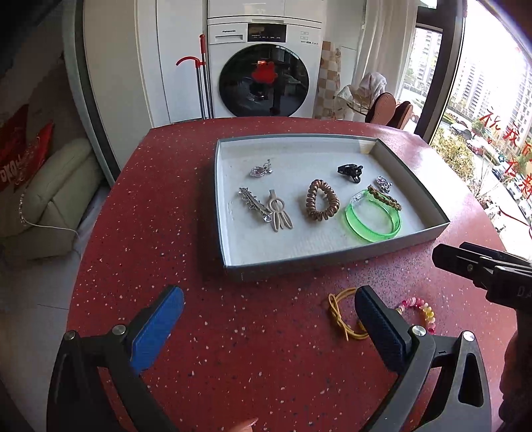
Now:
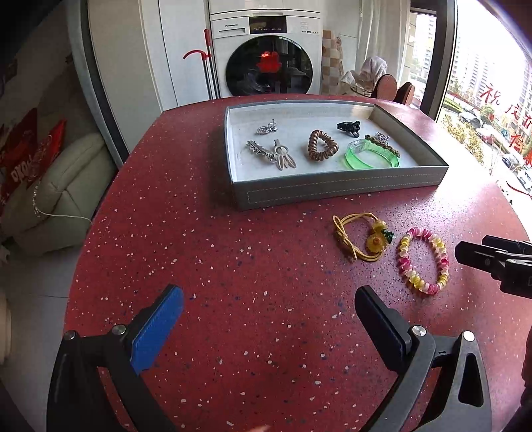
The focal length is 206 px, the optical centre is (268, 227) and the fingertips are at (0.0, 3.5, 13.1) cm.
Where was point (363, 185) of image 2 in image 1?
[362, 256]
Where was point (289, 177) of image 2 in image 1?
[284, 261]
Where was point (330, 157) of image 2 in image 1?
[329, 218]
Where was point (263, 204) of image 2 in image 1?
[256, 279]
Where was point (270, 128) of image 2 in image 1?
[264, 169]
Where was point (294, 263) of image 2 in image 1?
[288, 345]
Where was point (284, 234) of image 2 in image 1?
[278, 314]
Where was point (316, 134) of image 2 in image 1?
[315, 185]
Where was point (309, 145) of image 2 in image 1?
[307, 199]
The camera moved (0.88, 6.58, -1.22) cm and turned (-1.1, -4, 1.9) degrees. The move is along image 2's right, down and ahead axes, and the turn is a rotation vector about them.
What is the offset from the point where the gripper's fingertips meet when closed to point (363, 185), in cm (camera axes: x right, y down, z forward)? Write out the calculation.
In image 1: (362, 256)
Lens distortion: too large to triangulate
Estimated depth ≈ 19.7 cm
Right of the camera ≈ 10.0 cm
Down from the camera ≈ -4.4 cm
From the fingertips = (right, down, depth) - fingertips = (10.0, -4.4, 19.7) - (0.0, 3.5, 13.1) = (10.0, -7.9, 6.6) cm
Between the fingers? no
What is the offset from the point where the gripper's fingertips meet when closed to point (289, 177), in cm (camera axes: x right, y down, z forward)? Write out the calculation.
In image 1: (284, 261)
Lens distortion: small
Without the rotation = (284, 261) rotated by (1.1, 4, -1.9) degrees = (300, 256)
Disparity in y = 256 - 177 = 79 px
Pixels from centre = 256 - 227 = 29 px
Depth = (focal length · move down - pixels from centre · move ahead) / disparity = (206 · 6.58 - 29 · (-1.22)) / 79 = (1355.48 - (-35.38)) / 79 = 1390.86 / 79 = 17.6 cm
Right of the camera = (x - centre x) · depth / focal length = (289 - 268) · 17.6 / 206 = 1.8 cm
Down from the camera = (y - centre y) · depth / focal length = (177 - 227) · 17.6 / 206 = -4.3 cm
From the fingertips = (right, down, depth) - fingertips = (1.8, -4.3, 17.6) - (0.0, 3.5, 13.1) = (1.8, -7.8, 4.5) cm
Between the fingers? no
